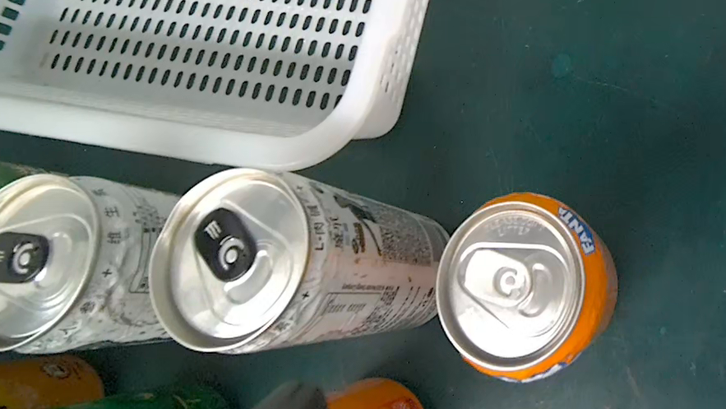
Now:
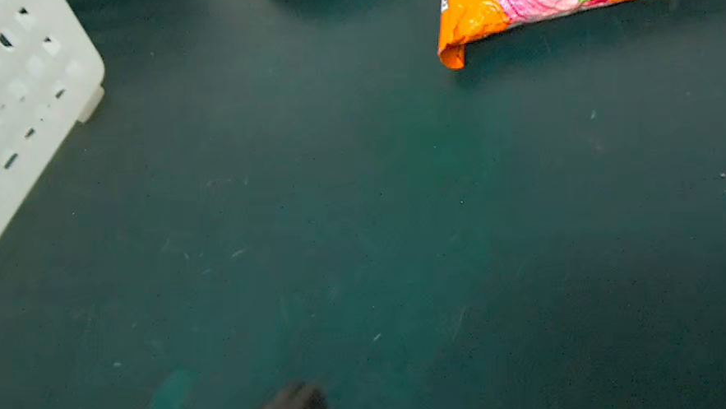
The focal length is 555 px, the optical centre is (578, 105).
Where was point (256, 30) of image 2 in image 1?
out of view
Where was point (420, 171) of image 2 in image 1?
out of view
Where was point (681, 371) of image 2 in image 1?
out of view
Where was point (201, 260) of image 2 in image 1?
[558, 2]
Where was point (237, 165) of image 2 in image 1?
out of view
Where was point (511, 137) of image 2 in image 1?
out of view
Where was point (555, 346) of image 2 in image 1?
out of view
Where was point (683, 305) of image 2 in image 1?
out of view
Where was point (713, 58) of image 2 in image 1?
out of view
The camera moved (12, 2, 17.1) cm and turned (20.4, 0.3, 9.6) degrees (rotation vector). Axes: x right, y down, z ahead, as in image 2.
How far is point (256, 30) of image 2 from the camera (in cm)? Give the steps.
Match in image 1: out of view, so can't triangulate
Depth ≈ 26.8 cm
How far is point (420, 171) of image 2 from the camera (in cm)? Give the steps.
Match in image 1: out of view, so can't triangulate
Depth ≈ 20.4 cm
